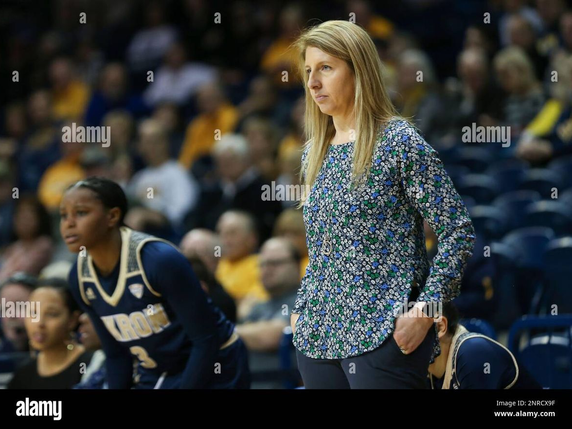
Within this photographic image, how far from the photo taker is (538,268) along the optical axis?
831 centimetres

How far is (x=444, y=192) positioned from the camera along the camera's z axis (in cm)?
396

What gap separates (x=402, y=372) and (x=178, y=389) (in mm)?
1552

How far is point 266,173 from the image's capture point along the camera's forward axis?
38.8 ft

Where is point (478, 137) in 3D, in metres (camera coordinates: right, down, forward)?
(1.04, -0.42, 9.55)

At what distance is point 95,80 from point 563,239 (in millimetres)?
8646

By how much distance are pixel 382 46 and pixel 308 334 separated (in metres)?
10.5

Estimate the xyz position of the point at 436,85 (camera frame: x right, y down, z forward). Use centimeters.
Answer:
(115, -99, 1349)

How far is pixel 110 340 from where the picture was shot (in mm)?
5695

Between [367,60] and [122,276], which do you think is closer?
[367,60]

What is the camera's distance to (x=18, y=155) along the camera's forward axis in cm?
1561

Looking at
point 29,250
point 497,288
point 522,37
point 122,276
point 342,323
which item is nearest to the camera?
point 342,323

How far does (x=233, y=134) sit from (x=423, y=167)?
9.66m

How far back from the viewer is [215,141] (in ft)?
48.2

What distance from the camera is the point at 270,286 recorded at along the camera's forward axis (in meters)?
8.52

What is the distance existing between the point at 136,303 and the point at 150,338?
134 mm

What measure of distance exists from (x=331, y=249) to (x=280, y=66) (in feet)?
36.3

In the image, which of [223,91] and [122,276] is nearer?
[122,276]

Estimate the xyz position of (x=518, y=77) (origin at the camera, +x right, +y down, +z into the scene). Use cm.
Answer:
(161, -95, 1221)

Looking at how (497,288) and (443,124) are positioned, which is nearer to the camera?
(497,288)

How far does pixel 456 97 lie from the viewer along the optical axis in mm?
13086

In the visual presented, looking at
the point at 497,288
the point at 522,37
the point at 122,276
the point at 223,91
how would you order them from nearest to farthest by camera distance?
1. the point at 122,276
2. the point at 497,288
3. the point at 522,37
4. the point at 223,91

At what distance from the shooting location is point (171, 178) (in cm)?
1310
